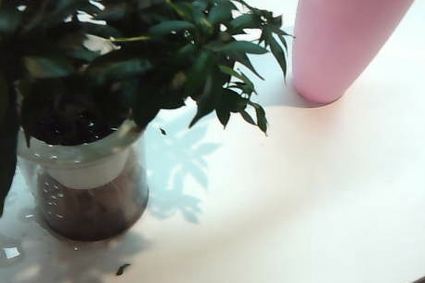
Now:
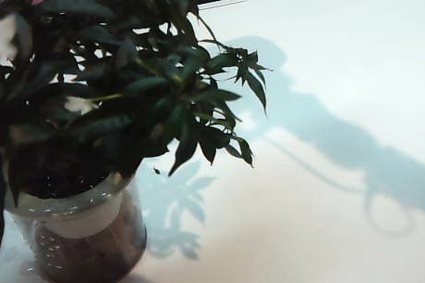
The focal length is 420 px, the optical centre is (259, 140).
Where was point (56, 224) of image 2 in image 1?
[60, 172]
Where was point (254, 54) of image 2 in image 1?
[279, 18]
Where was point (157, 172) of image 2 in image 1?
[163, 132]
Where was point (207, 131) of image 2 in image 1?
[224, 93]
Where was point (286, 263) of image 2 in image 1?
[284, 236]
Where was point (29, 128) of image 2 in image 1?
[48, 60]
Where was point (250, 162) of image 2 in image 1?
[264, 131]
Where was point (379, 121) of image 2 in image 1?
[390, 104]
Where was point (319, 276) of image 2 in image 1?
[316, 252]
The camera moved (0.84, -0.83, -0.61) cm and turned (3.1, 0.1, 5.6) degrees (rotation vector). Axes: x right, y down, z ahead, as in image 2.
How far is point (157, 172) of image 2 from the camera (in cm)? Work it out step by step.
Same point in image 1: (163, 132)
Lens distortion: small
Without the rotation = (163, 132) rotated by (-3.1, -0.1, -5.6) degrees = (163, 164)
Shift in y = 164 - 172 = -8 px, too small to triangulate
Depth by eye: about 49.8 cm
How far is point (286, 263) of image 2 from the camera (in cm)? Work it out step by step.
Same point in image 1: (284, 236)
Lens distortion: small
Without the rotation = (284, 236) rotated by (-3.1, -0.1, -5.6) degrees = (294, 257)
Shift in x = 294 - 286 = 8 px, too small to triangulate
Depth by eye: about 43.9 cm
